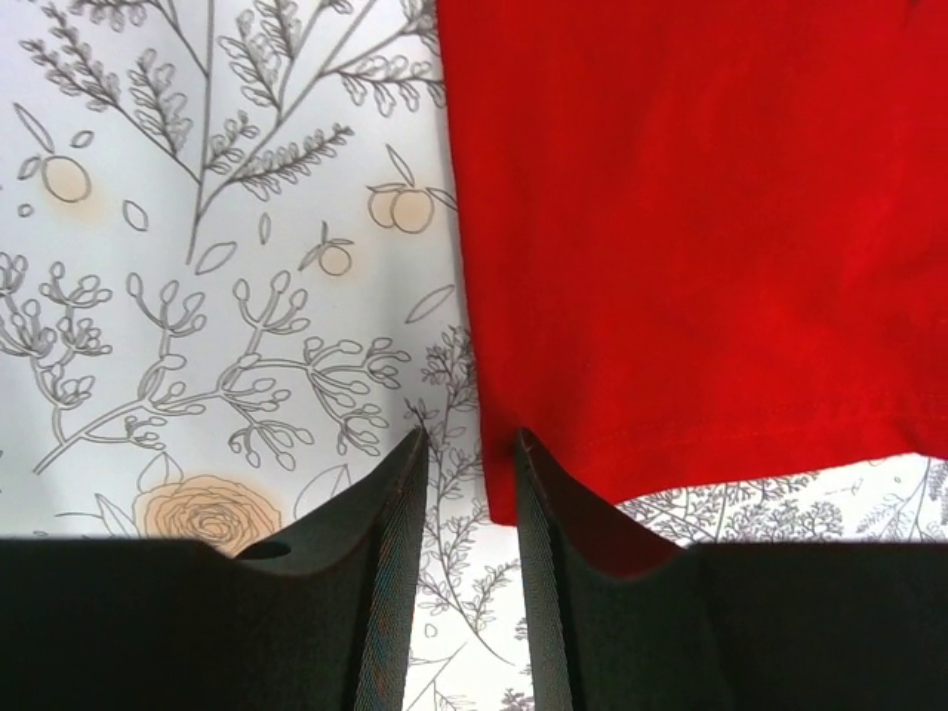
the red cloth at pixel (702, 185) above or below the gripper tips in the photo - above
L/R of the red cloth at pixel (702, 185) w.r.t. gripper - right
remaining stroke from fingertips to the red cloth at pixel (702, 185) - 26 mm
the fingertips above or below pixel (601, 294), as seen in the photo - below
